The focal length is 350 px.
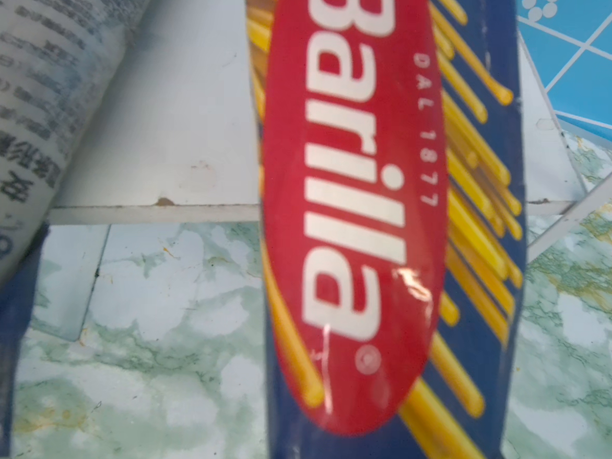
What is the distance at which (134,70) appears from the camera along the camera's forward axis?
0.544 feet

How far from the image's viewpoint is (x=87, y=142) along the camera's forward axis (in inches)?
5.89

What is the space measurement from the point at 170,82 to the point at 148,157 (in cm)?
3.7

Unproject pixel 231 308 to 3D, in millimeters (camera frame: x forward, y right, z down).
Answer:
(287, -52, 56)

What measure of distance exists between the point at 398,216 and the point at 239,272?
9.85 inches

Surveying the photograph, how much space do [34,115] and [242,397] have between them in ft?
0.65

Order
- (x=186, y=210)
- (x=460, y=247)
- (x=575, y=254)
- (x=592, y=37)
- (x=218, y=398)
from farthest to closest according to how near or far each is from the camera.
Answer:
(x=592, y=37) → (x=575, y=254) → (x=218, y=398) → (x=186, y=210) → (x=460, y=247)

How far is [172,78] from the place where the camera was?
6.45 inches

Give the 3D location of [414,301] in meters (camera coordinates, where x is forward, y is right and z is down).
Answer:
(0.058, 0.019, 0.012)

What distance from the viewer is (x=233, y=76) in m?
0.16

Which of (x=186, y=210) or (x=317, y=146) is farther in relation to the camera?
(x=186, y=210)

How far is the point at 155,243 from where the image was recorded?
1.028 ft

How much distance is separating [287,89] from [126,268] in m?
0.28

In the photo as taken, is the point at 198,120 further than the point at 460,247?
Yes

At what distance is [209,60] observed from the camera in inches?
6.63

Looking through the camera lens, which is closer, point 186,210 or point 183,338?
point 186,210

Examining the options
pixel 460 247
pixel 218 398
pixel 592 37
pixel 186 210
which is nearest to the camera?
pixel 460 247

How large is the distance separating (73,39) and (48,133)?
0.03 metres

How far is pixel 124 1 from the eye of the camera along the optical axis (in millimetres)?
155

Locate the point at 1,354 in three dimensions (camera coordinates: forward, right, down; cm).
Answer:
(10.6, -7.1, 2.8)

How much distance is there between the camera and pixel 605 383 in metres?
0.24

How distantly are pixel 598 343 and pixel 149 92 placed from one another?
35.4 cm

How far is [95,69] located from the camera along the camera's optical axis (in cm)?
14.2
